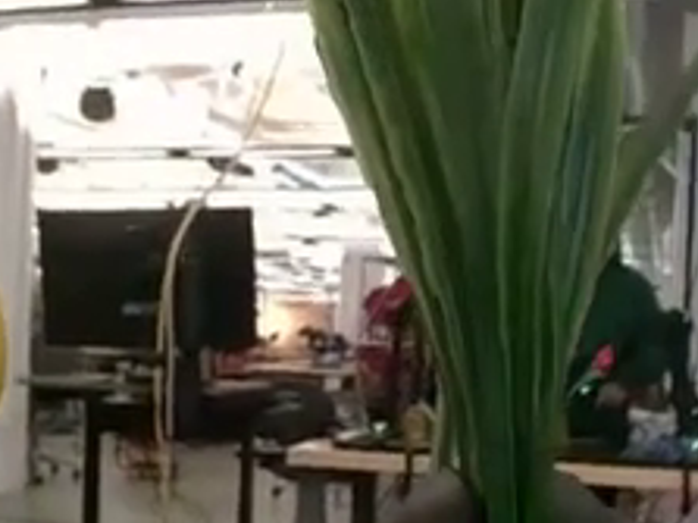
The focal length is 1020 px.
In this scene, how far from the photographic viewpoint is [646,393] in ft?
9.701

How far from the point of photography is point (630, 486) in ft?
8.727

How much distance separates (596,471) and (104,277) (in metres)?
1.561

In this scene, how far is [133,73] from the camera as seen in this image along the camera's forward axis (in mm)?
5464

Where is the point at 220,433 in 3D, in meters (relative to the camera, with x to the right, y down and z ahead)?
(-0.408, 0.555, 3.218)

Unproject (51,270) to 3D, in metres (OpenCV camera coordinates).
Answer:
(-0.900, 0.035, 3.122)

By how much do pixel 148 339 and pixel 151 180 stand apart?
248.2 centimetres

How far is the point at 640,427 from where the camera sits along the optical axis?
2947mm

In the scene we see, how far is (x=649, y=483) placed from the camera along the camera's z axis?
2.611 metres

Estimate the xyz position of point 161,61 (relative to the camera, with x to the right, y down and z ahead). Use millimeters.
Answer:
(-969, -1027, 5409)

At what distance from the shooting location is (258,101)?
532.4 cm

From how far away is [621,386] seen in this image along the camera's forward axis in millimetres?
2930

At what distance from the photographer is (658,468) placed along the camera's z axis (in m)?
2.686

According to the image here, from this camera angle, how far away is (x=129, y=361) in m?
3.102
